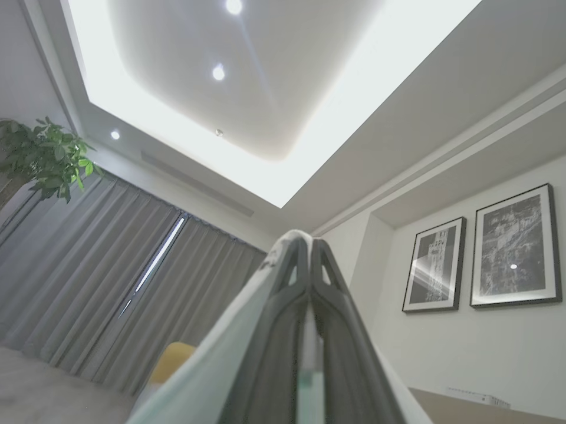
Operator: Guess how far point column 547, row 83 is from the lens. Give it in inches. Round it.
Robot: The depth is 50 inches.
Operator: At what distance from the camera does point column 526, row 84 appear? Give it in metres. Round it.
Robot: 1.38 metres.
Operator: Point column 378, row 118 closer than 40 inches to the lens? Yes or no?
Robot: No
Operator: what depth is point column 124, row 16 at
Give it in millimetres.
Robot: Looks like 2196 millimetres.
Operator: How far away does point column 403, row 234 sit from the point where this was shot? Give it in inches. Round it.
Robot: Roughly 90 inches from the viewpoint.
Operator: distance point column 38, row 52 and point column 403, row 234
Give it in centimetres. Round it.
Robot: Roughly 334 centimetres in a straight line.
